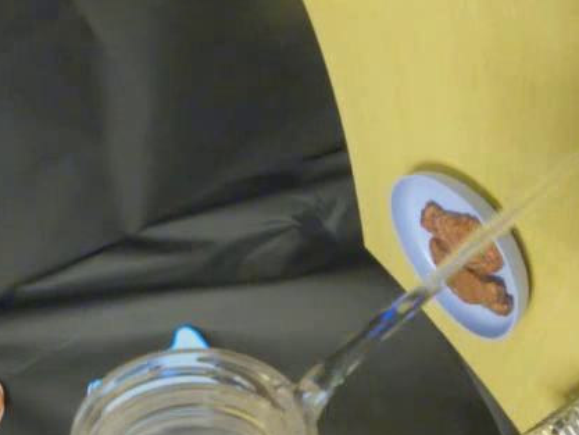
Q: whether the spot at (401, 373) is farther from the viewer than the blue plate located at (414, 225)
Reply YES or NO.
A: YES
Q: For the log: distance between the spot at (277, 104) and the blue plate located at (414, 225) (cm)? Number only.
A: 64.0
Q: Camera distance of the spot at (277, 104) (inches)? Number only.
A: 41.8
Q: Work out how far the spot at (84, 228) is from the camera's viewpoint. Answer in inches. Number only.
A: 44.0
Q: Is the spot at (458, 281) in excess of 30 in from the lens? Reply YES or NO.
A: NO
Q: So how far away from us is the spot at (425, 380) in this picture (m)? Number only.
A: 0.667
